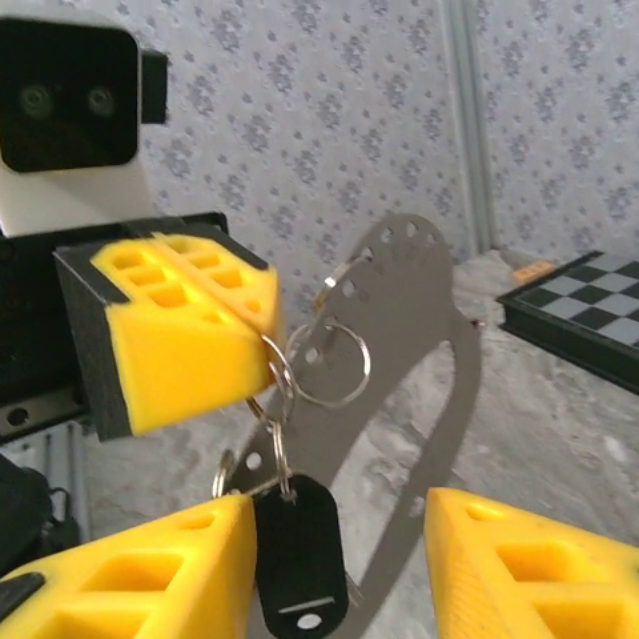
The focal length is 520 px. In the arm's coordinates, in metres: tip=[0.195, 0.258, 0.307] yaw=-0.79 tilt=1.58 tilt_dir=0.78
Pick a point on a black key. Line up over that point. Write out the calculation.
Black key: pixel (300, 549)
Where the gripper would land: (354, 562)
Offset right in the picture: about -0.010 m
Offset up in the picture: about 0.001 m
Picture right, in the arm's axes = (cos(yaw), sin(yaw)) = (cos(-0.79), sin(-0.79)) = (0.704, -0.710)
Picture up, in the arm's axes = (-sin(yaw), cos(yaw)) = (0.710, 0.704)
Move = offset right * picture right + offset up * picture up = -0.010 * (0.704, -0.710) + 0.001 * (0.710, 0.704) = (-0.006, 0.008) m
Goal = tip + move = (0.195, 0.258) + (-0.006, 0.008) = (0.189, 0.266) m
Length of the move = sqrt((-0.006)^2 + 0.008^2) = 0.010 m
Lined up before moving (within 0.02 m)? 0.010 < 0.02, so yes
